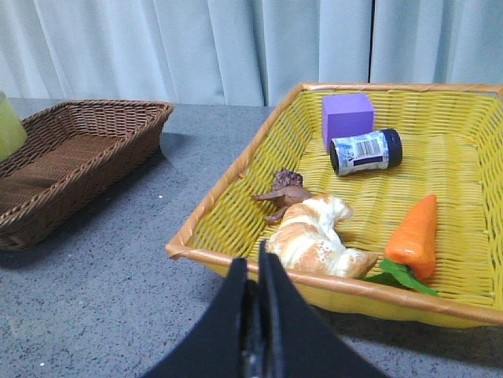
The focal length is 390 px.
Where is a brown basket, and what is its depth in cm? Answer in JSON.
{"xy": [84, 143], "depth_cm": 65.8}
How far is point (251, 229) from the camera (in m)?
0.40
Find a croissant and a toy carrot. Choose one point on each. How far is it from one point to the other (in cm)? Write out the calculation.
Croissant: at (306, 243), depth ≈ 31.4 cm
Toy carrot: at (411, 244), depth ≈ 31.5 cm
Difference in the image plane ≈ 8.4 cm
Depth difference = 31.5 - 31.4 = 0.1 cm
Straight-line distance = sqrt(difference in the image plane^2 + depth difference^2) = sqrt(8.4^2 + 0.1^2) = 8.4 cm
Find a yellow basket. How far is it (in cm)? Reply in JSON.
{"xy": [448, 124], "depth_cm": 53.6}
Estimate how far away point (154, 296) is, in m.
0.36
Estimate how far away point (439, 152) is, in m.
0.51
